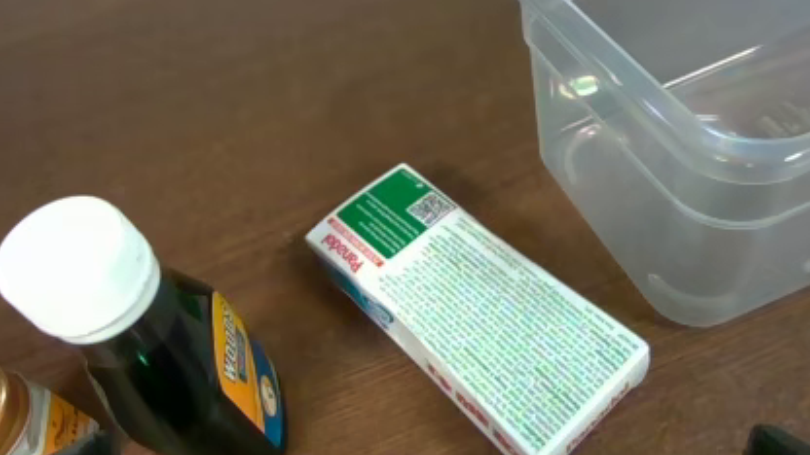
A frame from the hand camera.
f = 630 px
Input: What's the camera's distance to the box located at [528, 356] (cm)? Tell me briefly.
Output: The depth of the box located at [528, 356] is 19.8 centimetres.
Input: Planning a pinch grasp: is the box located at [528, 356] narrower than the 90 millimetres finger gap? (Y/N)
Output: Y
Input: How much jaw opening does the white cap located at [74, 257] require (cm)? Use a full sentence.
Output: In reality, the white cap located at [74, 257] is 3.5 centimetres wide.
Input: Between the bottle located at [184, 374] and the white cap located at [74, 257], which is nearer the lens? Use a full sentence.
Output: Looking at the white cap located at [74, 257] and the bottle located at [184, 374], what sits nearer the lens is the white cap.
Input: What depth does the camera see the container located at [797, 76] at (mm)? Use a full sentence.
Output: The z-distance from the camera to the container located at [797, 76] is 290 millimetres.
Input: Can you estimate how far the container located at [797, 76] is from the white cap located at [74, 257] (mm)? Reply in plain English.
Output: Straight-line distance, the white cap located at [74, 257] to the container located at [797, 76]: 300 millimetres.
